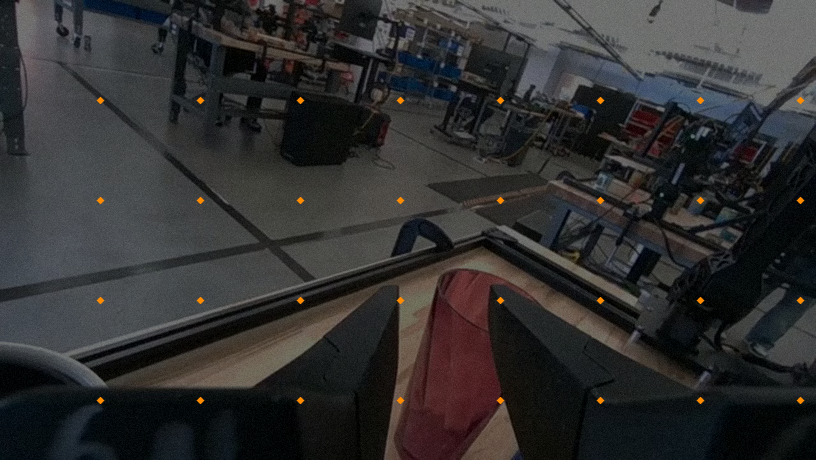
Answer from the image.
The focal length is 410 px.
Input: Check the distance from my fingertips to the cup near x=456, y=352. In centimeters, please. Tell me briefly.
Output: 19.3 cm in a straight line.
